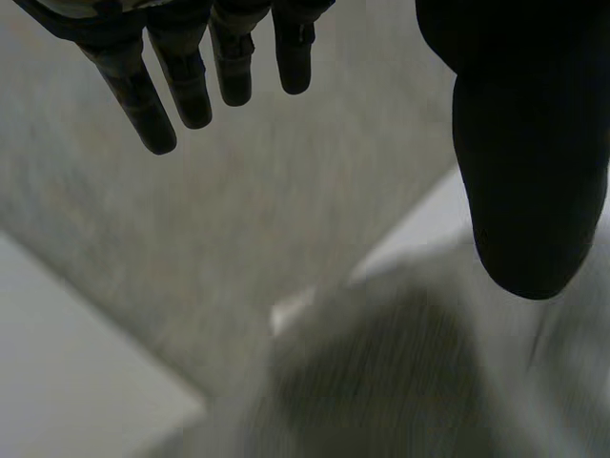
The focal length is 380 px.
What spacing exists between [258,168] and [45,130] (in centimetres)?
28.9

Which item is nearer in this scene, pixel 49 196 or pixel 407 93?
pixel 49 196

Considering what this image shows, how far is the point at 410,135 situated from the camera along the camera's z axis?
2.062ft

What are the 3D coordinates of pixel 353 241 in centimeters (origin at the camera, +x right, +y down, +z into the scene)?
(7.9, 1.6, 62.6)

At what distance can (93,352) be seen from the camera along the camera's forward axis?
446 millimetres

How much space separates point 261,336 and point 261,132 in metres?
0.323

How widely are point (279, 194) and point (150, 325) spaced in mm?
280

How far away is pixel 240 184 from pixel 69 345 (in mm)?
302

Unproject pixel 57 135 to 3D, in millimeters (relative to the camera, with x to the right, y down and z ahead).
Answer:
(-335, -130, 500)

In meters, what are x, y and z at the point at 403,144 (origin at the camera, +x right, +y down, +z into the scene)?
(0.164, -0.147, 0.627)

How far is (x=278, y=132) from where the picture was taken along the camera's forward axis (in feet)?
1.880

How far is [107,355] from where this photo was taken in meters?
0.463

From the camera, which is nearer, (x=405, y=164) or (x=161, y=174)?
(x=161, y=174)

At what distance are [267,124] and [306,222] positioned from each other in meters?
0.163

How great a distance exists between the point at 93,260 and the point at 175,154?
0.192m

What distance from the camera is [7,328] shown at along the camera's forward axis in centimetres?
38.0

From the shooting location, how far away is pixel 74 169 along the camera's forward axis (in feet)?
1.673

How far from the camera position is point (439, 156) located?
0.647 meters

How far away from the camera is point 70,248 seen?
52.1 centimetres

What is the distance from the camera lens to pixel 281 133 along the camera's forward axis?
0.574 m
